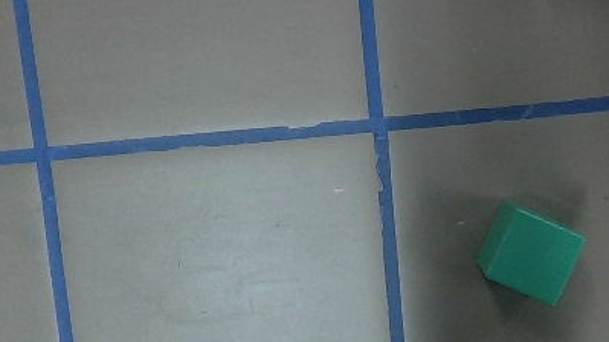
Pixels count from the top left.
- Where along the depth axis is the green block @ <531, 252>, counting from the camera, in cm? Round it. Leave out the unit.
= 45
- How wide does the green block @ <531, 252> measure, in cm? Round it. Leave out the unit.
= 6
